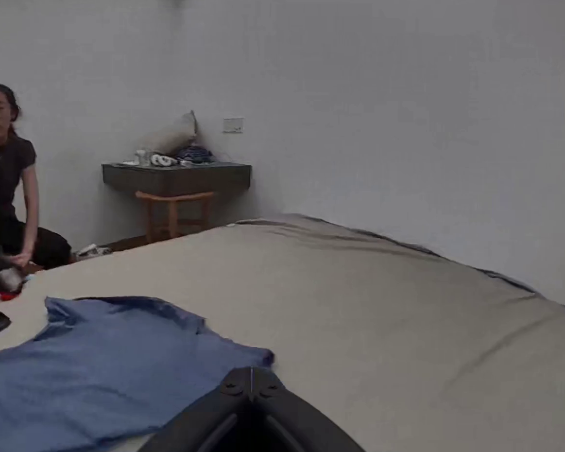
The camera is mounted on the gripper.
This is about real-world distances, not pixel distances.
Checking: how far is the spot at pixel <152, 230> from the spot at pixel <205, 146>?
around 28.9 inches
Depth reading at the spot at pixel <152, 230>?
around 59.6 inches
Compare the blue short-sleeved cotton shirt @ <97, 382> with the beige bed @ <417, 339>: which one is closer to the camera?
the blue short-sleeved cotton shirt
How far back from the lens is the spot at pixel <378, 450>?
around 10.9 inches
Next, the distance between the blue short-sleeved cotton shirt @ <97, 382> and the beige bed @ <417, 339>.
around 24.8 inches
